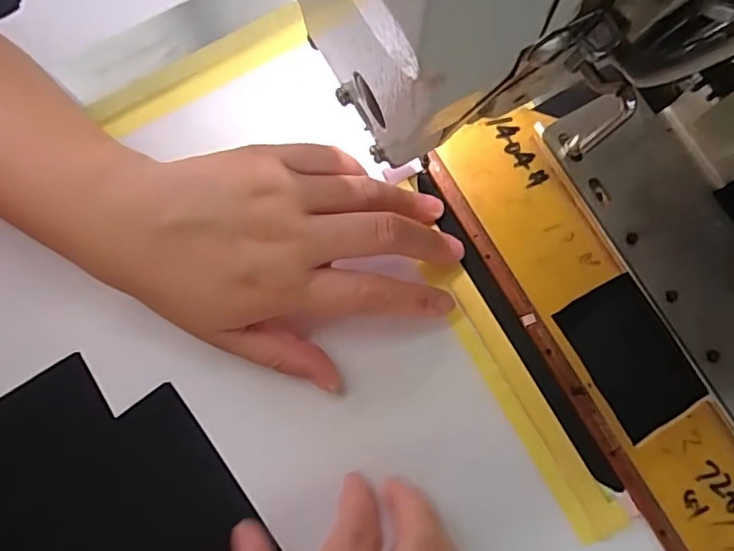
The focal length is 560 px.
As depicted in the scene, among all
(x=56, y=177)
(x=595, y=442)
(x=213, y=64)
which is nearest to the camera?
(x=56, y=177)

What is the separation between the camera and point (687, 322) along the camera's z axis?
244mm

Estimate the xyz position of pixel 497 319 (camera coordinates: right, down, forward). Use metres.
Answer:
(0.062, 0.021, 0.266)

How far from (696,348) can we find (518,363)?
2.94 inches

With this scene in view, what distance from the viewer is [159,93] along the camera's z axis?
28.9cm

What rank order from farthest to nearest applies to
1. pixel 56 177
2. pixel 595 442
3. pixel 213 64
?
pixel 213 64 > pixel 595 442 > pixel 56 177

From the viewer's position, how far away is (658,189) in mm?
256

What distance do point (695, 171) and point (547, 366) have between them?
112 mm

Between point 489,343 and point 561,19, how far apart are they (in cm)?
18.2

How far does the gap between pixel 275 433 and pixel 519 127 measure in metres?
0.185

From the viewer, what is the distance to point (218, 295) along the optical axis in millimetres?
232

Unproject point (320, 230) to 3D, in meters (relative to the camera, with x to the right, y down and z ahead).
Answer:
(-0.019, -0.018, 0.229)

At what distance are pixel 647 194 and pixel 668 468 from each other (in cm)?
12.1

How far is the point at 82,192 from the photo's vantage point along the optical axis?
0.742ft

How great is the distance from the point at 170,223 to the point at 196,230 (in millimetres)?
11

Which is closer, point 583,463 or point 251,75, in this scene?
point 583,463

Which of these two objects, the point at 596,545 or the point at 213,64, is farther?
the point at 213,64

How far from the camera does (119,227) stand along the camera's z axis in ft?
0.754

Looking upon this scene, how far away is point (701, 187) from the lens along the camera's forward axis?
256 millimetres

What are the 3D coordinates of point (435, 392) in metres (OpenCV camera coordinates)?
(0.031, 0.053, 0.256)

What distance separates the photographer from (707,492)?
0.789ft

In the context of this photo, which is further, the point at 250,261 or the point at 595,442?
the point at 595,442

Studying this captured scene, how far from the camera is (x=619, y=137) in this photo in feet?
0.859
